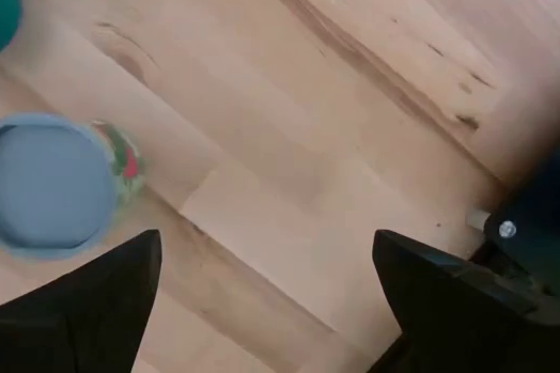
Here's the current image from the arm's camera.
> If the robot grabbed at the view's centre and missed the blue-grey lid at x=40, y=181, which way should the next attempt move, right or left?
left
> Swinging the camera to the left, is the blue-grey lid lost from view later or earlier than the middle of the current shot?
later
